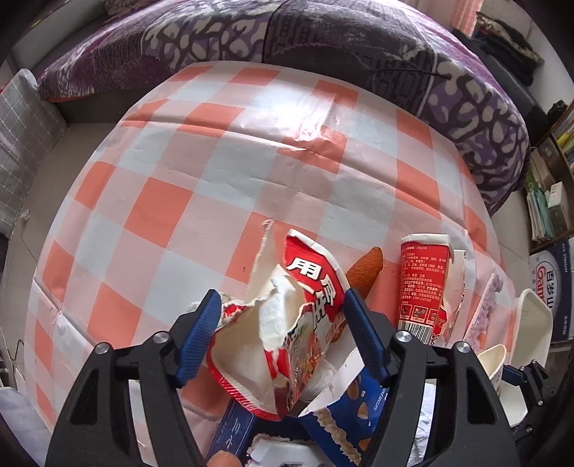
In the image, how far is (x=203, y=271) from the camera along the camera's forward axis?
163mm

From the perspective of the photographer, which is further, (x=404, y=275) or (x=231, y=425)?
(x=404, y=275)

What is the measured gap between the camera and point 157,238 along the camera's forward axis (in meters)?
0.17

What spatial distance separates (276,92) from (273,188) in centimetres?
14.1

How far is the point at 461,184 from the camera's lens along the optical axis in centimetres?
20.9

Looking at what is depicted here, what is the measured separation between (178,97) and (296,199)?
0.21 metres

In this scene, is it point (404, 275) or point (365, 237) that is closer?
point (404, 275)

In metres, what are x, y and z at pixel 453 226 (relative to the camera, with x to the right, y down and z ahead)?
(0.175, -0.011, 0.177)

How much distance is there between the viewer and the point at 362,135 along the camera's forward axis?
0.673 feet

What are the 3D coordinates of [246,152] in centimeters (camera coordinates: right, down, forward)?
(-3.2, -7.7, 18.8)

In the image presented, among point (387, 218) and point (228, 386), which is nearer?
point (228, 386)

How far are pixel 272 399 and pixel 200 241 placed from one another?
128 mm

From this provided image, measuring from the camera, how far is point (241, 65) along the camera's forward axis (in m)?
0.26

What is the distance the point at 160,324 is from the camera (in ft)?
0.48

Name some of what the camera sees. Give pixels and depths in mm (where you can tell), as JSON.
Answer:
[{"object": "orange-and-white checked cloth", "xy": [222, 151], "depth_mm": 189}, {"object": "torn red-and-white noodle cup", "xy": [287, 323], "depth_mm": 86}, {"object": "purple cover", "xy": [323, 43]}]

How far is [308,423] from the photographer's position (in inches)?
3.13

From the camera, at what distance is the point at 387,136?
0.21 metres

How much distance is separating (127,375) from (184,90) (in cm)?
31.4
